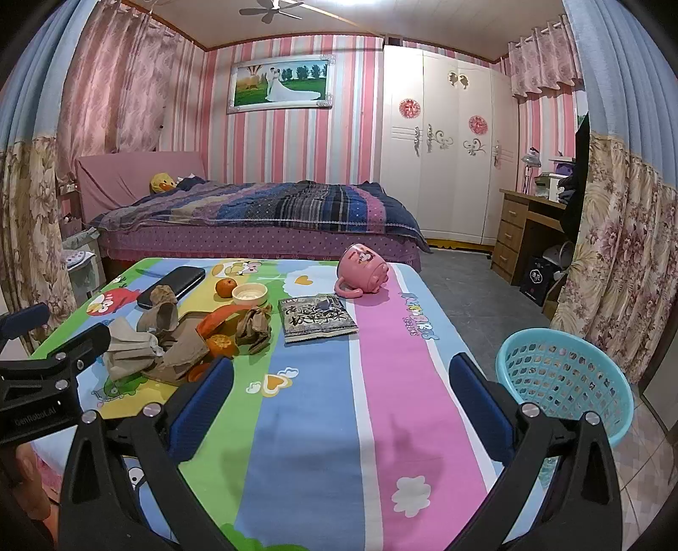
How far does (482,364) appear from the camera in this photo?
99.2cm

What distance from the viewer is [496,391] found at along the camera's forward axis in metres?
0.075

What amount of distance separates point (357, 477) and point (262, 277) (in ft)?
1.341

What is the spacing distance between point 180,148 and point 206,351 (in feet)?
10.754

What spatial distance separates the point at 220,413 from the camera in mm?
216

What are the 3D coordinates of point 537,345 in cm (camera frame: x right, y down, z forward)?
(33.0, 11.2, 33.3)

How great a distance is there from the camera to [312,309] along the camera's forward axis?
1.272 ft

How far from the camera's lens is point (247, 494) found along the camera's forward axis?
0.144 meters

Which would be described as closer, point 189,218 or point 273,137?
point 189,218

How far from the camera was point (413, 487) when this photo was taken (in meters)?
0.157

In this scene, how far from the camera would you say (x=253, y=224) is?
1.192 m

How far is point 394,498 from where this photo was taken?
14.9 centimetres

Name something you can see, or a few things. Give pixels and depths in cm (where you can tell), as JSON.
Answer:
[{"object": "turquoise basket", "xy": [564, 377]}, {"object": "printed packet", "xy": [318, 317], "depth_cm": 36.4}, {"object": "tipped pink mug", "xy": [365, 271], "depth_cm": 44.5}, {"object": "crumpled wrapper", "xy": [254, 326], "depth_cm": 29.8}, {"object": "orange plastic bag", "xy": [223, 316], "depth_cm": 30.4}, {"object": "desk", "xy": [526, 231], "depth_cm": 161.7}]

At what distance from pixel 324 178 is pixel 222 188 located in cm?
121.6

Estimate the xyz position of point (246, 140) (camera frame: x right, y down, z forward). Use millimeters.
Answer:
(-1160, -1716, 2788)

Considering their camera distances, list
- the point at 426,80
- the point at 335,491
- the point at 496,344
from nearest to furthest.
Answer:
the point at 335,491
the point at 496,344
the point at 426,80

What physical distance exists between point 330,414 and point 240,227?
3.740 feet

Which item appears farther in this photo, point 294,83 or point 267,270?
point 294,83
